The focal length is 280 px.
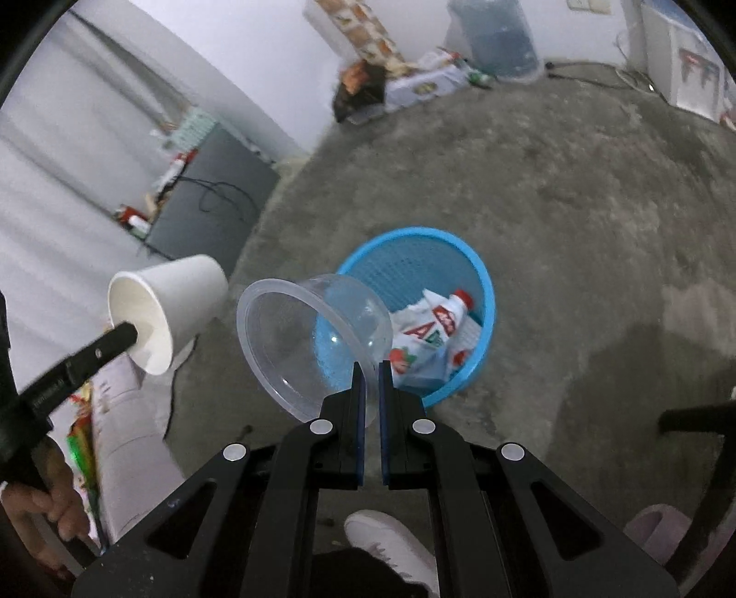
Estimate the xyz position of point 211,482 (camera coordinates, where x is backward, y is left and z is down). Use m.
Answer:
(-0.052, 0.041, 0.045)

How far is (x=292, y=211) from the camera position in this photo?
99.5 cm

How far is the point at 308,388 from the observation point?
149 mm

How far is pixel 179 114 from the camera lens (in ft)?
2.754

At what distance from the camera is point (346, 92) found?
0.841 meters

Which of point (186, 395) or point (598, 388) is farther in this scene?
point (186, 395)

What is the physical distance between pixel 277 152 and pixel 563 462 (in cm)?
146.3

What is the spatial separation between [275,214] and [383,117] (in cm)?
58.8

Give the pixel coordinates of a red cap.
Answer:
(464, 298)

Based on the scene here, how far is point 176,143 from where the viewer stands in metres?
0.789

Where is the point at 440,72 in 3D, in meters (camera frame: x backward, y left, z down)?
(-0.763, -0.239, -0.847)

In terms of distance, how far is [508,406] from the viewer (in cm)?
43.9

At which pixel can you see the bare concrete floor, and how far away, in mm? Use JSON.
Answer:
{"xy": [575, 207], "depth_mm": 485}

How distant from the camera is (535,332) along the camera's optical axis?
46.0 cm

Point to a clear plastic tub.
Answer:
(313, 341)

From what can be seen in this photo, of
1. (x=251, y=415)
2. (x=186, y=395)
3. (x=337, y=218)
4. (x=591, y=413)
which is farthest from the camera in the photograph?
(x=186, y=395)

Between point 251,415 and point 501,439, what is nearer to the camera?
point 501,439

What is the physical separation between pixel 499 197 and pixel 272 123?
95.1cm

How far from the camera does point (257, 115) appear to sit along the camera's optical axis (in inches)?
35.63

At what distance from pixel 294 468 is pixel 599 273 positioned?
593mm
